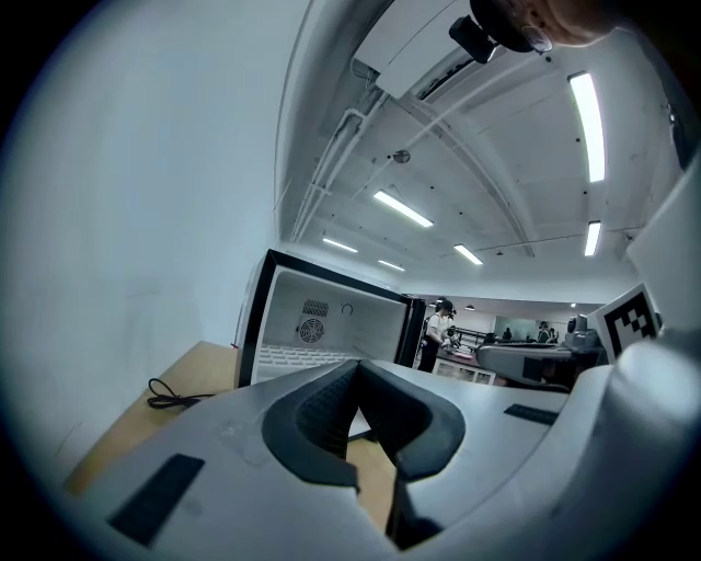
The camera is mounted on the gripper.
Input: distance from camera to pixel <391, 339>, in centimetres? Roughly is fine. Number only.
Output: 46
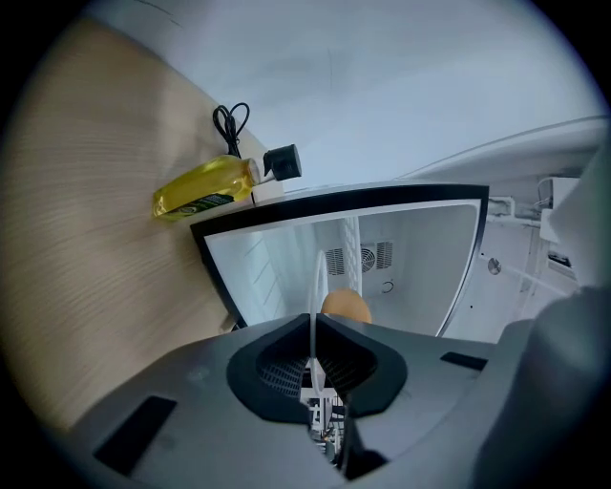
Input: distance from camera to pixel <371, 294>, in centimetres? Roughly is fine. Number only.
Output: 43
